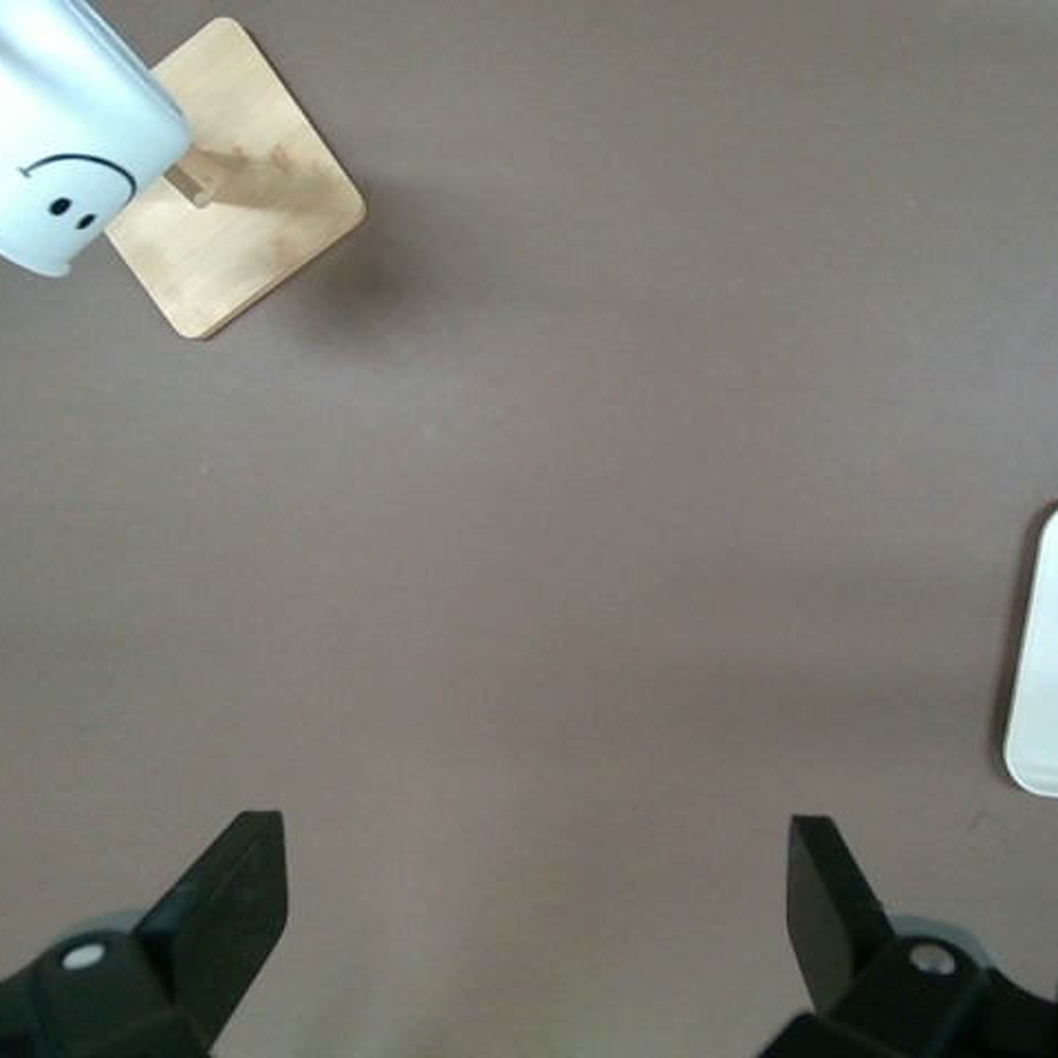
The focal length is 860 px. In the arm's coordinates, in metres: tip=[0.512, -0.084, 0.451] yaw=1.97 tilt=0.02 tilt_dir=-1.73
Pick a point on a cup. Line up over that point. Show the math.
Cup: at (34, 142)
Where the gripper would land: (586, 573)
Gap right in the picture ~ -0.191 m
Gap up in the picture ~ 0.200 m
Picture right, in the arm's axes = (cos(yaw), sin(yaw)) = (cos(1.97), sin(1.97)) = (-0.389, 0.921)
Picture up, in the arm's axes = (-sin(yaw), cos(yaw)) = (-0.921, -0.389)
Move = gap right * picture right + gap up * picture up = -0.191 * (-0.389, 0.921) + 0.200 * (-0.921, -0.389) = (-0.110, -0.254) m
Goal = tip + move = (0.512, -0.084) + (-0.110, -0.254) = (0.402, -0.338) m
Length of the move = sqrt((-0.110)**2 + (-0.254)**2) = 0.277 m
Lined up before moving (within 0.02 m)? 0.277 >= 0.02, so no
